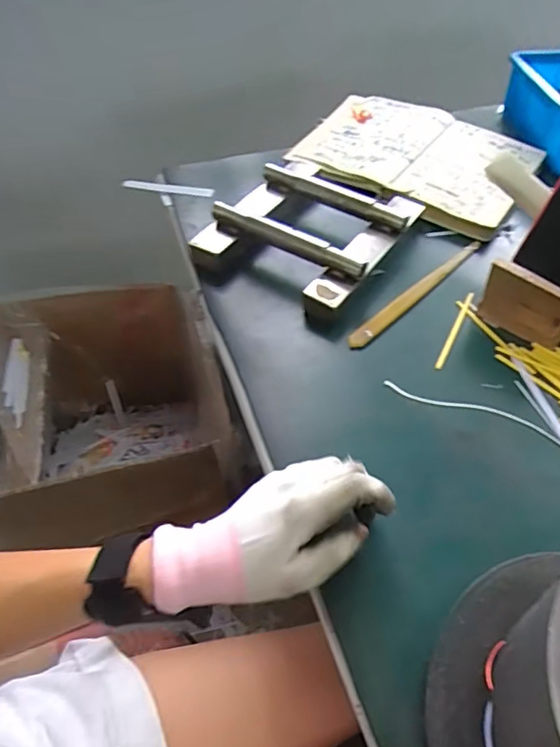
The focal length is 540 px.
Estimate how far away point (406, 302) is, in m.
0.555
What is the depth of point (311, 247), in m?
0.558
